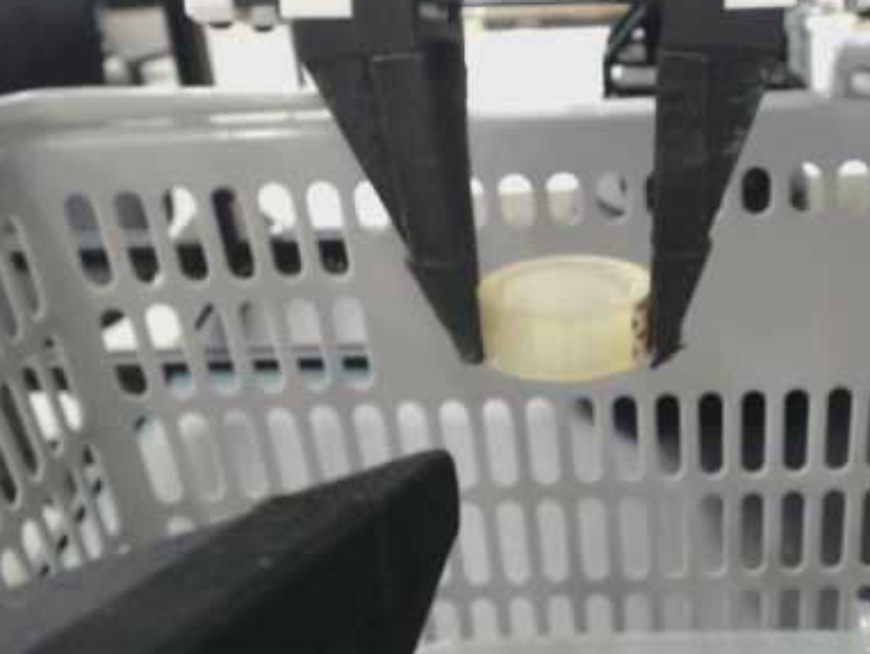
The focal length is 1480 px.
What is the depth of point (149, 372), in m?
0.418
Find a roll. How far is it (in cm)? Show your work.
Position in the image: (572, 313)
Endpoints: (481, 319), (647, 319)
Span in pixels = 647 − 481 = 166 px
Physical span ≈ 3.2 cm
Depth = focal length × physical span / span in pixels = 1480 × 3.2 / 166 = 28.5 cm
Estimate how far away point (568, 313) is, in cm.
28.7
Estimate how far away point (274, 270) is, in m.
0.401
